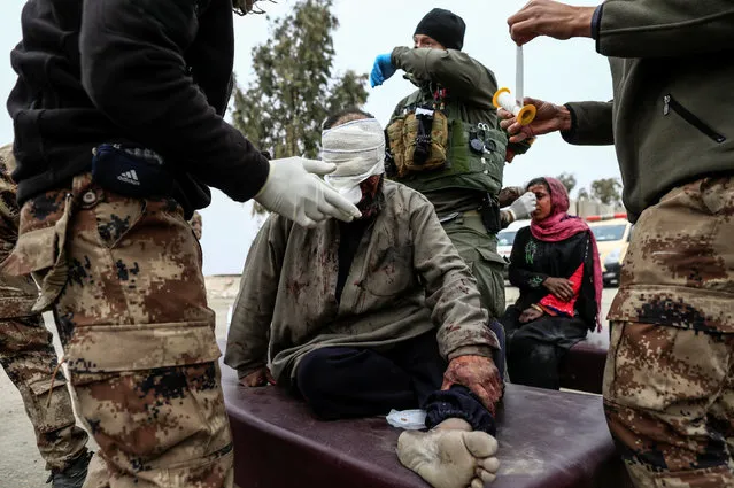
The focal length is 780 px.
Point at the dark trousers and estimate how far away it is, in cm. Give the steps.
Position in the image: (387, 384)
Opposite edges: (298, 372), (486, 409)
Span in pixels = √((486 − 298)² + (409 − 372)²) = 192 px
Physical span ≈ 47.4 cm
Depth = focal length × physical span ÷ span in pixels = 780 × 47.4 ÷ 192 = 192.6 cm
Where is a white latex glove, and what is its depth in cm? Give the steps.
Position in the image: (303, 192)
Opposite edges: (268, 177), (360, 215)
Span in pixels = √((360 − 268)² + (215 − 177)²) = 100 px
Physical span ≈ 18.8 cm
Depth = focal length × physical span ÷ span in pixels = 780 × 18.8 ÷ 100 = 146.6 cm
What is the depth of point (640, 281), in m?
1.483
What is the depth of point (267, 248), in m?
2.121
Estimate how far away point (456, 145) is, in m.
2.668
